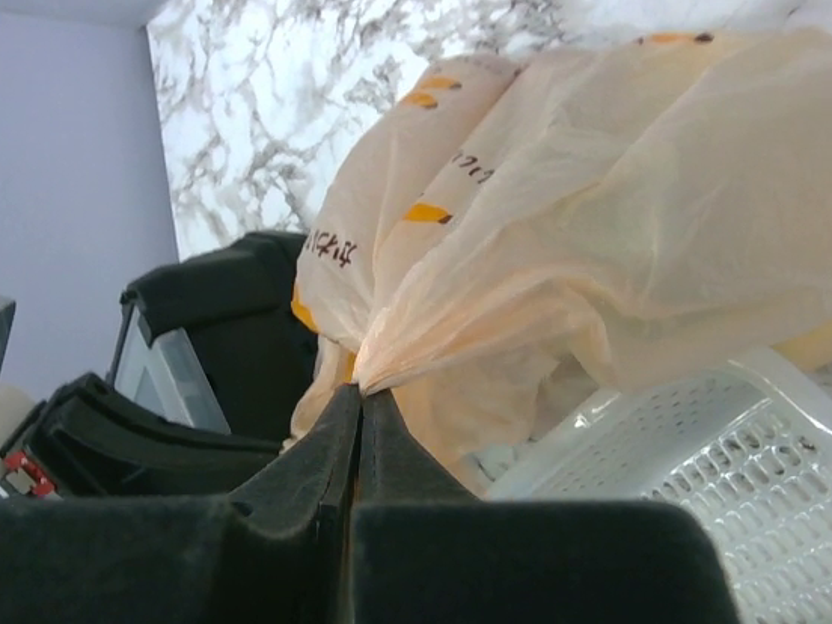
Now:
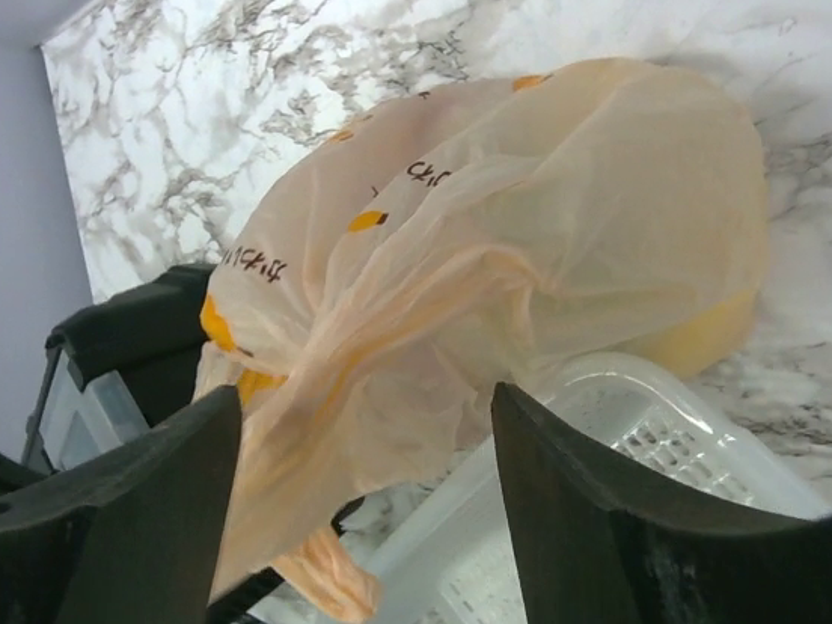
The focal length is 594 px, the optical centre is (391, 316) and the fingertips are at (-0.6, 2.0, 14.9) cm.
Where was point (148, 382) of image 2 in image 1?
[212, 342]
